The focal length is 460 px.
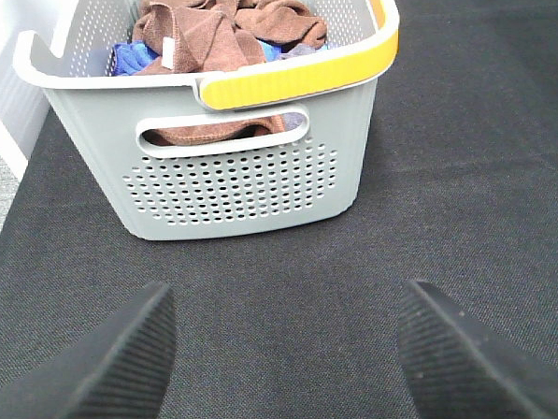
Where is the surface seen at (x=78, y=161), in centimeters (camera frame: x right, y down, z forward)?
(-22.2, -5.4, 51.5)

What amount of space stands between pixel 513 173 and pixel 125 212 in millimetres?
380

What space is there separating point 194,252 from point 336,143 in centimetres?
16.9

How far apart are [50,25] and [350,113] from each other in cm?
52.6

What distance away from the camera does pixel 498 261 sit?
408mm

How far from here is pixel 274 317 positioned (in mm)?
387

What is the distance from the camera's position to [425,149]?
0.498 metres

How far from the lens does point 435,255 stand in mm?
415

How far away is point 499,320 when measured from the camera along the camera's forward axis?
0.375 meters

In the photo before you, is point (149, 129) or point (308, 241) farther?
point (308, 241)

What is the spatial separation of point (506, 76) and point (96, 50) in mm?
476

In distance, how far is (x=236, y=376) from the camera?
14.13 inches

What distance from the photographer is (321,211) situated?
426 millimetres

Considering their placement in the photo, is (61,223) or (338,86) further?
(61,223)

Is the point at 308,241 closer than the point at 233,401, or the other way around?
the point at 233,401

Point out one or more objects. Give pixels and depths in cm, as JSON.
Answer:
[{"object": "darker brown cloth", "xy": [285, 10], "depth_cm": 55.1}, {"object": "grey basket", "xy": [239, 181], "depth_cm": 37.2}, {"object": "towel", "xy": [202, 38], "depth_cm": 47.0}, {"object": "blue cloth", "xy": [128, 56], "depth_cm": 49.2}]

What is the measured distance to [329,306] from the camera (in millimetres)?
391

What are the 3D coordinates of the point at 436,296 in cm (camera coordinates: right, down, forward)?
(3.6, 2.0, 10.7)
